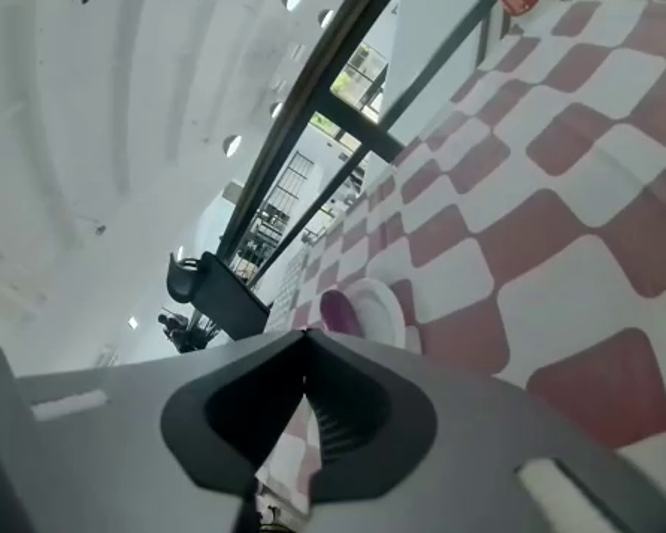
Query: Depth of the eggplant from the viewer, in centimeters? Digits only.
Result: 33.9
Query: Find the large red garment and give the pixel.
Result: Not in the image.
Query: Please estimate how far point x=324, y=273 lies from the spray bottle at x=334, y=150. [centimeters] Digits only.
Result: Not in frame.
